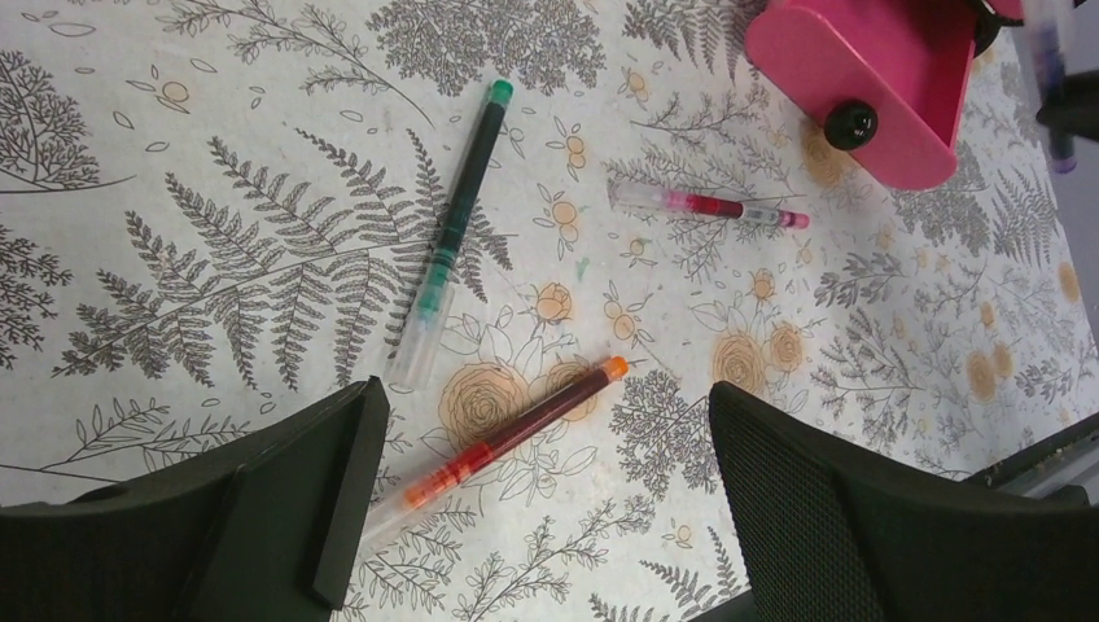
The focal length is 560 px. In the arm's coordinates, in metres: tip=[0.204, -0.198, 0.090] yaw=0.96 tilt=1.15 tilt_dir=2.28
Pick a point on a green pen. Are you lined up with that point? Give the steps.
Green pen: at (410, 369)
Where the gripper would land if it went straight down: (444, 402)
Offset right in the image ≈ -0.016 m
Offset up in the image ≈ 0.011 m
Image right, in the arm's axes = (cos(yaw), sin(yaw)) = (cos(0.96), sin(0.96)) = (0.574, 0.819)
Image up, in the arm's axes = (-sin(yaw), cos(yaw)) = (-0.819, 0.574)
Move = offset right × image right + offset up × image up = -0.016 × (0.574, 0.819) + 0.011 × (-0.819, 0.574) = (-0.018, -0.007) m
Target = tip + move = (0.204, -0.198) + (-0.018, -0.007) = (0.186, -0.205) m
Length of the move = √((-0.018)² + (-0.007)²) = 0.019 m
Lined up (within 0.02 m)? 0.019 < 0.02, so yes
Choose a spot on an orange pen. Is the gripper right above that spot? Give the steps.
Orange pen: at (406, 506)
Where the gripper would land if it went straight down: (444, 402)
Offset right in the image ≈ -0.012 m
Offset up in the image ≈ -0.038 m
Image right, in the arm's axes = (cos(yaw), sin(yaw)) = (cos(0.96), sin(0.96)) = (0.574, 0.819)
Image up, in the arm's axes = (-sin(yaw), cos(yaw)) = (-0.819, 0.574)
Move = offset right × image right + offset up × image up = -0.012 × (0.574, 0.819) + (-0.038) × (-0.819, 0.574) = (0.024, -0.032) m
Target = tip + move = (0.204, -0.198) + (0.024, -0.032) = (0.228, -0.230) m
Length of the move = √(0.024² + (-0.032)²) = 0.040 m
Lined up (within 0.02 m)? 0.040 ≥ 0.02, so no
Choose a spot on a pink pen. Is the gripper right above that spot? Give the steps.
Pink pen: at (639, 197)
Where the gripper would land if it went straight down: (444, 402)
Offset right in the image ≈ 0.091 m
Offset up in the image ≈ 0.102 m
Image right, in the arm's axes = (cos(yaw), sin(yaw)) = (cos(0.96), sin(0.96)) = (0.574, 0.819)
Image up, in the arm's axes = (-sin(yaw), cos(yaw)) = (-0.819, 0.574)
Move = offset right × image right + offset up × image up = 0.091 × (0.574, 0.819) + 0.102 × (-0.819, 0.574) = (-0.031, 0.133) m
Target = tip + move = (0.204, -0.198) + (-0.031, 0.133) = (0.173, -0.065) m
Length of the move = √((-0.031)² + 0.133²) = 0.137 m
Lined up (within 0.02 m)? 0.137 ≥ 0.02, so no
